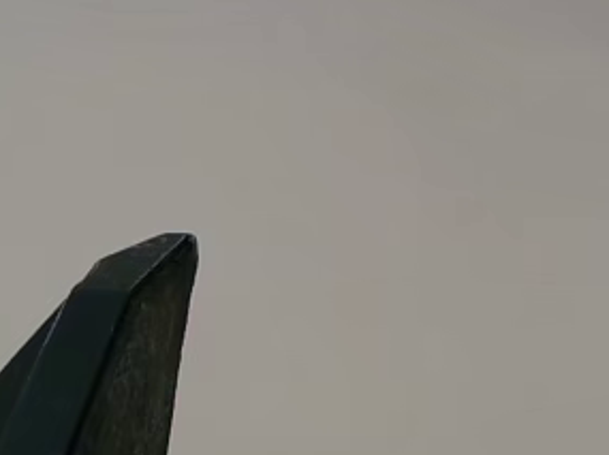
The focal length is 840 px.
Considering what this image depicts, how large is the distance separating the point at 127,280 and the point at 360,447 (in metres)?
0.144

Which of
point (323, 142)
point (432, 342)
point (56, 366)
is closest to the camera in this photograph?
point (56, 366)

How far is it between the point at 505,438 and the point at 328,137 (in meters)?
0.172

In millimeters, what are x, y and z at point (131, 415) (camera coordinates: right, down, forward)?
(-17, 19, 88)

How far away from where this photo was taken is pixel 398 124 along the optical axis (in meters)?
0.367

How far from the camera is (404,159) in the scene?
343mm

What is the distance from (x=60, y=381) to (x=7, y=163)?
0.273 m

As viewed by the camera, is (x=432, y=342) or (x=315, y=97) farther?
(x=315, y=97)

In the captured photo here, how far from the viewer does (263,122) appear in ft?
1.209

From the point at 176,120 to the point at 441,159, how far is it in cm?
11.4

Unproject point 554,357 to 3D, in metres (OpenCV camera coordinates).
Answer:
(0.075, 0.039, 0.246)

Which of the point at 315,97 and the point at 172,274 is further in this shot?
the point at 315,97

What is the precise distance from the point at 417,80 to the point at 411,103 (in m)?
0.026

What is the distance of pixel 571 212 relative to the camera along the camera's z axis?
1.008ft

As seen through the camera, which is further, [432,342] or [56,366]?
[432,342]

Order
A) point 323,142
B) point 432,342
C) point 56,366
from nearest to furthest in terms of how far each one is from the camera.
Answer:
point 56,366 < point 432,342 < point 323,142

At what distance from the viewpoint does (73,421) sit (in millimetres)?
73

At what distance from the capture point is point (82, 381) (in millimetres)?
78

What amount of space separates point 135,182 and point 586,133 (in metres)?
0.189

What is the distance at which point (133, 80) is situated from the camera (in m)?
0.394

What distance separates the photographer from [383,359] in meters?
0.249

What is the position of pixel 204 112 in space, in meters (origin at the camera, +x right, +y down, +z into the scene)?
(-0.043, -0.051, 0.373)

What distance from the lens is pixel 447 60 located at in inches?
16.46
